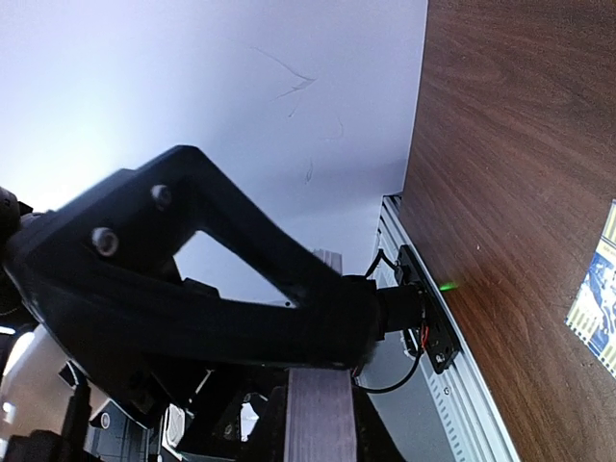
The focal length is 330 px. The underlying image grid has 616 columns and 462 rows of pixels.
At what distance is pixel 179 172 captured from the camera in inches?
3.38

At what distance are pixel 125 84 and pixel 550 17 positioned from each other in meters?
0.518

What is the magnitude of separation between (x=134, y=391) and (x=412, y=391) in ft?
1.594

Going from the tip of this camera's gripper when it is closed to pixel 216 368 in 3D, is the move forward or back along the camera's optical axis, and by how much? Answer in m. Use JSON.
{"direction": "forward", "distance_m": 0.057}

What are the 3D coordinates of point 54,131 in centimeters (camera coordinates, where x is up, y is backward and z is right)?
(16.4, -41.3, -43.5)

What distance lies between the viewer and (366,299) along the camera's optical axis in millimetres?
71

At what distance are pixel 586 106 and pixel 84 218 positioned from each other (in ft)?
0.876

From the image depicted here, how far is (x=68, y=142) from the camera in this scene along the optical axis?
1.419 ft

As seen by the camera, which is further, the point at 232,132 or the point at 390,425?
the point at 390,425

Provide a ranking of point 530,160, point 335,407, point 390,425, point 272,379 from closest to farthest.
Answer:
1. point 335,407
2. point 272,379
3. point 530,160
4. point 390,425

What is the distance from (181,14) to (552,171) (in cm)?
46.6

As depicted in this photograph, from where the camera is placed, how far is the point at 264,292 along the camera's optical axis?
0.677m

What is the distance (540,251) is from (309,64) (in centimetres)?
37.7

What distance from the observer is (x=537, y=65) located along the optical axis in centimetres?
19.1

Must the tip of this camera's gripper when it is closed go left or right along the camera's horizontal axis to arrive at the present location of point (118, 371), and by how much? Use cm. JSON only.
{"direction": "left", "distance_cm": 6.5}

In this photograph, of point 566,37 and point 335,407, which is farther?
point 566,37

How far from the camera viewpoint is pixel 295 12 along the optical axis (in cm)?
37.7

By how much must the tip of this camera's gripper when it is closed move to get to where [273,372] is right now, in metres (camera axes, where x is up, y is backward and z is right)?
(-0.016, -0.058, -0.021)

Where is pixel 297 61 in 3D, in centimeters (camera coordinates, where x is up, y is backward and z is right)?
(23.8, -42.2, -2.1)

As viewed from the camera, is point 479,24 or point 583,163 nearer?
point 583,163

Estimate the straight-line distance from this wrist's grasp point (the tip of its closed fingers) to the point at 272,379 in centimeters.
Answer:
6.4

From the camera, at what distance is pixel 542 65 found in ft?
0.613

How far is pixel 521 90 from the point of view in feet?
0.715

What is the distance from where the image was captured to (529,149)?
0.221m

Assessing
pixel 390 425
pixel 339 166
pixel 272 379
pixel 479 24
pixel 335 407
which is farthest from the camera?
pixel 390 425

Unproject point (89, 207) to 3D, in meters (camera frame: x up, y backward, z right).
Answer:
(0.005, -0.067, -0.055)

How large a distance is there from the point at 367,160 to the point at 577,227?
0.391 metres
